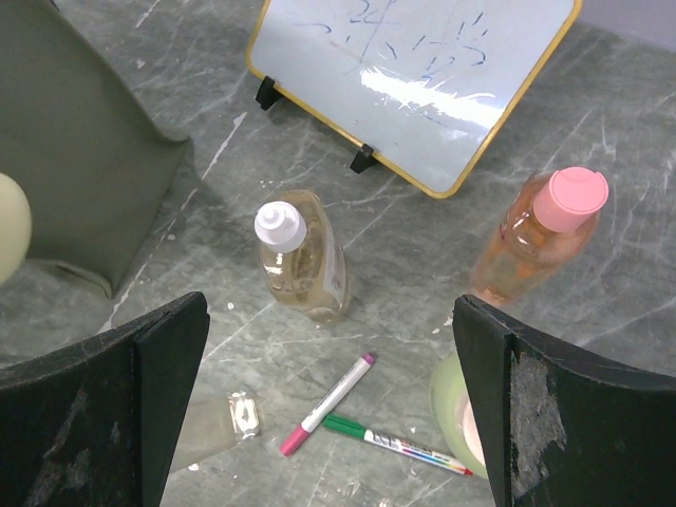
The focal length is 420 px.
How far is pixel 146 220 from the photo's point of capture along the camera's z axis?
466 millimetres

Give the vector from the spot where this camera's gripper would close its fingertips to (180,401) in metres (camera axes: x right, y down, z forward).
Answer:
(-0.046, 0.028, -0.028)

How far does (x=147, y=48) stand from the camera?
561 mm

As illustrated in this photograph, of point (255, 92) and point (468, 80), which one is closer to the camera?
point (468, 80)

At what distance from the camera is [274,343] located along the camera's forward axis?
42.7cm

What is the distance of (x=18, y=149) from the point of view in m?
0.319

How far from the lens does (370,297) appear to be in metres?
0.427

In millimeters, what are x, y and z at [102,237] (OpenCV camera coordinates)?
(-248, -14, 421)

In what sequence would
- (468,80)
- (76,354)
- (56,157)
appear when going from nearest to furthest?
1. (76,354)
2. (56,157)
3. (468,80)

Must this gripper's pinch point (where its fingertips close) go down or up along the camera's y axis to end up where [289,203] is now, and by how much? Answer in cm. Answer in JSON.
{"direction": "up", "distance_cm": 5.0}

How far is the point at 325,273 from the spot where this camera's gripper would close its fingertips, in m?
0.158

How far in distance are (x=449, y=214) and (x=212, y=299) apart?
10.61 inches

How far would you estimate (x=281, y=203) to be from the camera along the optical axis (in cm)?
26.9

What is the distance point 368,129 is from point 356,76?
5.6 centimetres

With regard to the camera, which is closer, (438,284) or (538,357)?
(538,357)

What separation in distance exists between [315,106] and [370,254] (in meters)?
0.177

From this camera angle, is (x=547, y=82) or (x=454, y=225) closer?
(x=454, y=225)

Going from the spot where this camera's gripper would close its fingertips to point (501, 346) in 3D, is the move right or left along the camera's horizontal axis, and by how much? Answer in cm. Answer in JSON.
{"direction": "right", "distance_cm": 4.4}

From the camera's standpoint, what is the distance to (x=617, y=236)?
0.411 m

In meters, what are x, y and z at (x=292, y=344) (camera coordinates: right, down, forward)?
(-0.055, 0.096, 0.424)

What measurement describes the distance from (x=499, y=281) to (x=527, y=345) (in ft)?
0.784

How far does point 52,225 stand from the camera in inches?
14.43

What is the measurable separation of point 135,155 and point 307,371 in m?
0.285

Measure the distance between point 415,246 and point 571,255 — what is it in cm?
18.9

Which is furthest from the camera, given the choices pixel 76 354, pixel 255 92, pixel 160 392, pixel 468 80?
pixel 255 92

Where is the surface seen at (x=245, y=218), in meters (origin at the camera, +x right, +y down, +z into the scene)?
(-0.113, -0.037, 0.470)

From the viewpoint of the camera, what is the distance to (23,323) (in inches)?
18.57
